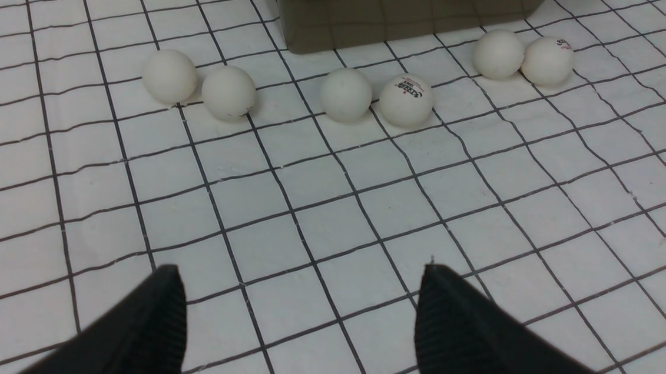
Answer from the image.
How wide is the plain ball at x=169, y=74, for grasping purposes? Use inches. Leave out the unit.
1.6
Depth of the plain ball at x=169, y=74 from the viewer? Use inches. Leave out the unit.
15.6
